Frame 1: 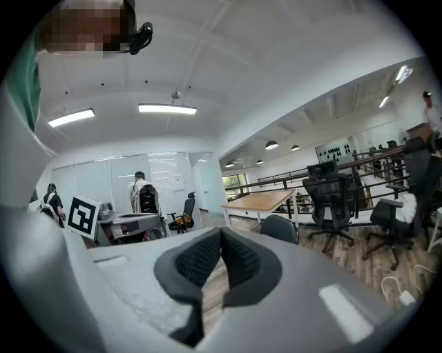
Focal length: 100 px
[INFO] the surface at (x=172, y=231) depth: 2.24 m
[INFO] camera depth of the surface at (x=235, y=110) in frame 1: 2.78 m
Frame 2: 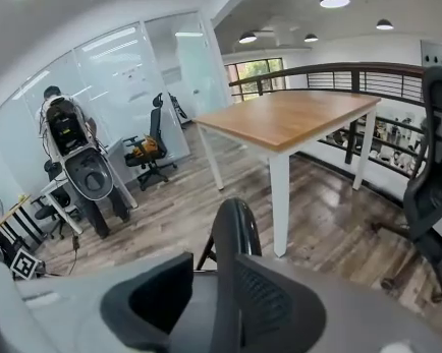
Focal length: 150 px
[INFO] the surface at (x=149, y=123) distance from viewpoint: 2.25 m
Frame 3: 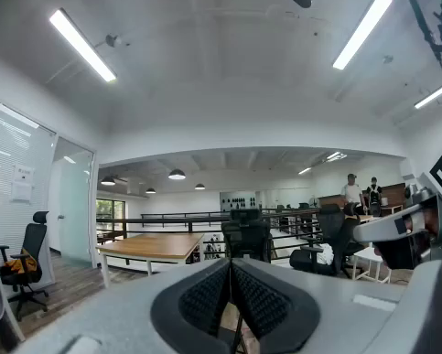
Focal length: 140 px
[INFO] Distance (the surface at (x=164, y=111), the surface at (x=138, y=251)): 2.70 m
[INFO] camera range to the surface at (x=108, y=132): 2.77 m
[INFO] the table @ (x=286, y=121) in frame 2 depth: 0.58 m
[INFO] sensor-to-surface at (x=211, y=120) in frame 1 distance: 3.74 m
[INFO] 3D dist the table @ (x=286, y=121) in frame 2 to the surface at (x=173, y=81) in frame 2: 5.13 m
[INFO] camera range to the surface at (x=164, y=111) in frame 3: 2.75 m
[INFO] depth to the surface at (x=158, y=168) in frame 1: 2.63 m
